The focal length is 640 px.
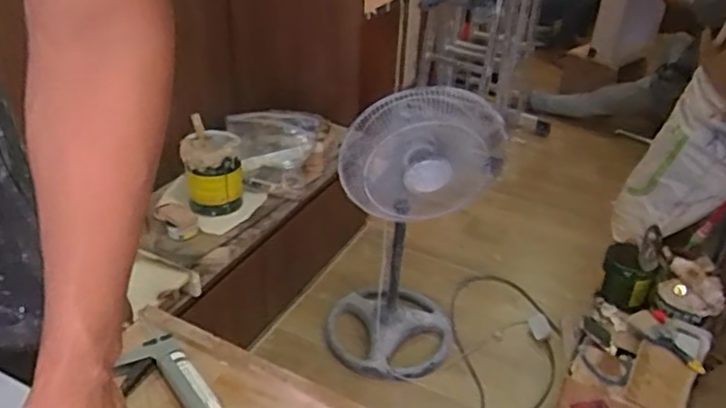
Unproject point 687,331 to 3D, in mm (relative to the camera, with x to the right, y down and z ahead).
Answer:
(829, 326, 1645)

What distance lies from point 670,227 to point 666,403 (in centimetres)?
75.5

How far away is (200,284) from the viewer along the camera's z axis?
151.8 cm

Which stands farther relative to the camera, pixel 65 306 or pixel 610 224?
pixel 610 224

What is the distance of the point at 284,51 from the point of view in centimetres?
188.3

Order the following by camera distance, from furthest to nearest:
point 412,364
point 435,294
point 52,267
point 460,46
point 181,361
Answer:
point 460,46 → point 435,294 → point 412,364 → point 181,361 → point 52,267

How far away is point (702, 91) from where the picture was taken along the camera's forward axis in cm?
168.9

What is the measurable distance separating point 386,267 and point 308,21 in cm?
73.0

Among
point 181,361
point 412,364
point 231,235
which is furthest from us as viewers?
point 412,364

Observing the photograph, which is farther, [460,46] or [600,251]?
[460,46]

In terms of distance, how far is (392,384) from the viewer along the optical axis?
178.6cm

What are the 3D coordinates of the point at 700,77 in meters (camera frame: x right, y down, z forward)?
(0.870, -0.327, 1.661)

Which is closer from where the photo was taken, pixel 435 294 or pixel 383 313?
pixel 383 313

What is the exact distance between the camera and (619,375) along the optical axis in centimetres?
153.4

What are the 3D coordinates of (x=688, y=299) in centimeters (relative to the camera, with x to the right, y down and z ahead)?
(88.3, 25.8, 174.8)

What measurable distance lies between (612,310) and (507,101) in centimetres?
108.4

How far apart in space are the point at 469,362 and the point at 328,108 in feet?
2.820

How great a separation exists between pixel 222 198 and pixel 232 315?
0.358m

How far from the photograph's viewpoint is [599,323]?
1.665m

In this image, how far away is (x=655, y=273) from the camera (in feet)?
6.051

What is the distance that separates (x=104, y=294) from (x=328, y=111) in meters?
1.581

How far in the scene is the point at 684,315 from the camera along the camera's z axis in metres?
1.736

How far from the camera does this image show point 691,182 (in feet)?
6.328
